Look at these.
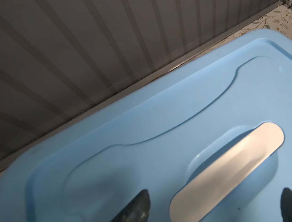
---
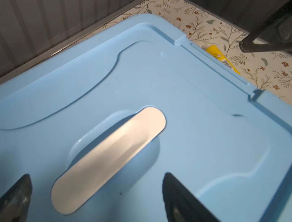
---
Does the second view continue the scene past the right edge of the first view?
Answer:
yes
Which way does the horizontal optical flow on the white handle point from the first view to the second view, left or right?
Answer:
left
